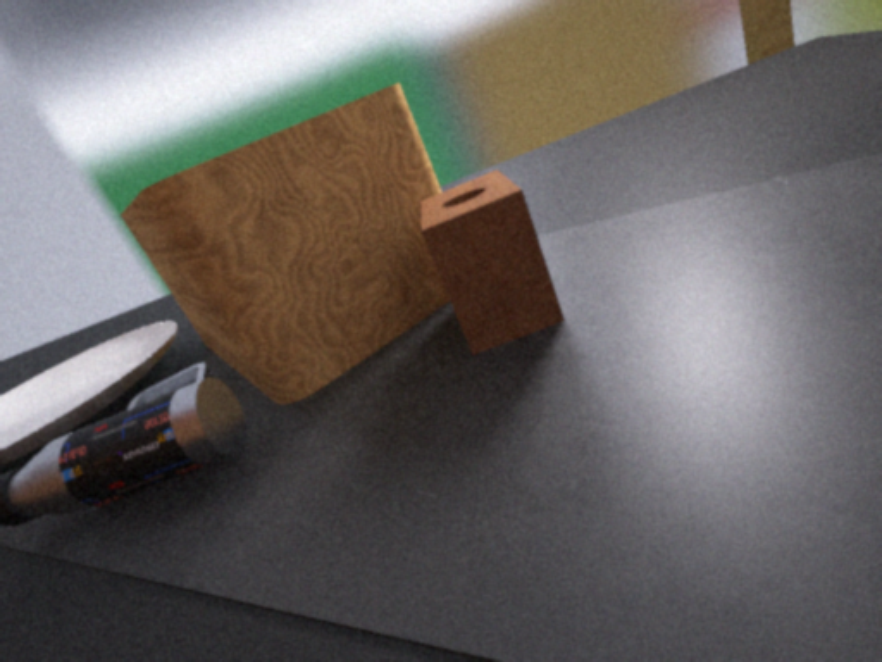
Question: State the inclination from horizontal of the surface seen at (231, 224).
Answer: 90°

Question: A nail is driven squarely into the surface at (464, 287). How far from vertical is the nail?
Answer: 90°

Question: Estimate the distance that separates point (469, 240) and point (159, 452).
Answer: 7 inches

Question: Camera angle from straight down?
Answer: 67°

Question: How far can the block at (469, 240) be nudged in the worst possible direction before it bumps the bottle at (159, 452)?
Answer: 5 inches

